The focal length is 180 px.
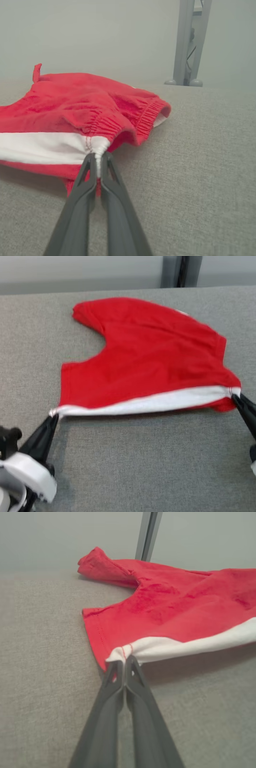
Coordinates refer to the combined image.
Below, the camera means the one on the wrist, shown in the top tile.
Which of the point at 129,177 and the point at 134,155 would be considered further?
the point at 134,155

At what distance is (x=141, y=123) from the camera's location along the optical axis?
0.641 ft

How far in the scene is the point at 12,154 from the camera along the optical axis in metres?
0.132

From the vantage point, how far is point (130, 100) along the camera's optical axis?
20.9cm

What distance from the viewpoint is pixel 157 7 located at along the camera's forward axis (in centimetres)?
52.4

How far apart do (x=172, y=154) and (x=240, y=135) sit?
8.4 cm

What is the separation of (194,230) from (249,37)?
1.788ft

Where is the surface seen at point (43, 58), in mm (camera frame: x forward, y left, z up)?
(707, 344, 287)

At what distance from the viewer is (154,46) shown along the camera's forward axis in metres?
0.587

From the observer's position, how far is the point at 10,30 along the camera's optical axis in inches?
26.30

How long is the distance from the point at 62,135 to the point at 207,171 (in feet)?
0.452

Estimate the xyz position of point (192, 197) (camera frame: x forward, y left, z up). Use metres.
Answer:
(0.159, -0.054, -0.059)

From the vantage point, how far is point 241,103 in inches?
10.94

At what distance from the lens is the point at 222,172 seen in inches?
7.05

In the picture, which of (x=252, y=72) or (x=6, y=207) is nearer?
(x=6, y=207)

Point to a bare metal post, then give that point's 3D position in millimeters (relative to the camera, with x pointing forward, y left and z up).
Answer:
(186, 41), at (561, -161, 245)

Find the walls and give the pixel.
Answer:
[81,33]

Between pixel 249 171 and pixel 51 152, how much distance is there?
0.178 metres

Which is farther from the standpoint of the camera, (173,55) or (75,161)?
(173,55)
